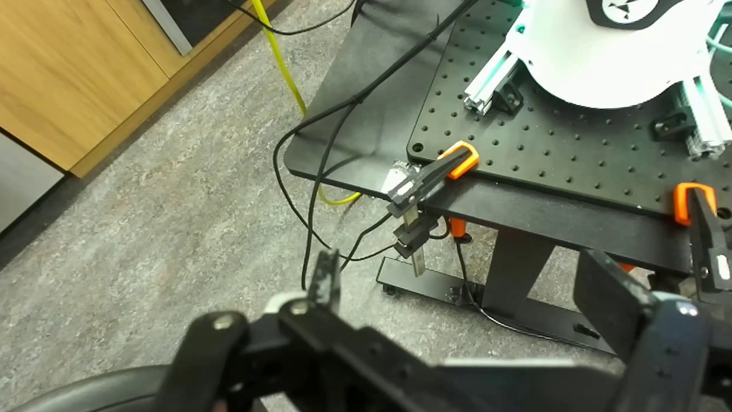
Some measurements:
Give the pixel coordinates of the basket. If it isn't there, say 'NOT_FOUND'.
NOT_FOUND
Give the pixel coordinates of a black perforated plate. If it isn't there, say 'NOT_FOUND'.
(559,131)
